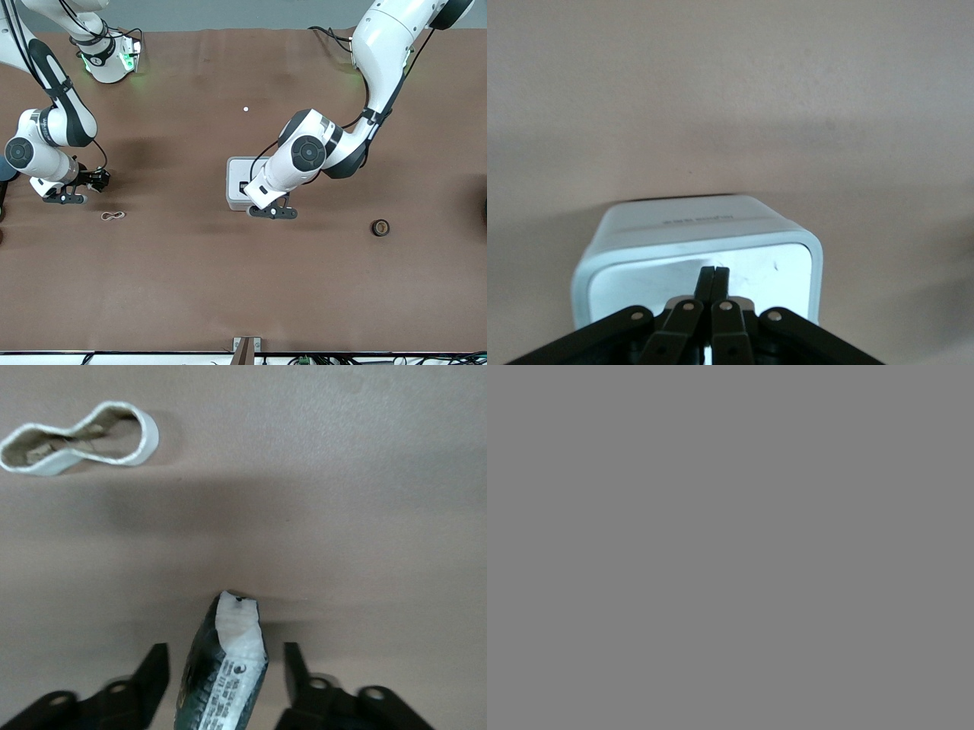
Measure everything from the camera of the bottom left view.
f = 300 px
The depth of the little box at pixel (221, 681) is 11.8 centimeters.
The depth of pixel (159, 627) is 17.3 centimeters.
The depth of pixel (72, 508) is 15.5 centimeters.
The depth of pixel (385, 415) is 13.8 centimeters.
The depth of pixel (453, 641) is 17.0 centimeters.
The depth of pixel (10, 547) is 16.2 centimeters.
